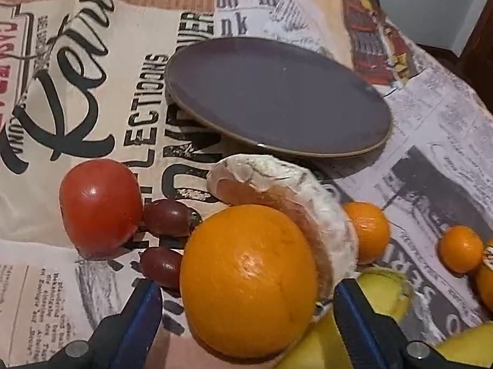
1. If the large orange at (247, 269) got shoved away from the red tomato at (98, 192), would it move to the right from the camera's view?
Yes.
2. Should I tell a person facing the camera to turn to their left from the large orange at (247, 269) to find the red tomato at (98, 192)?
No.
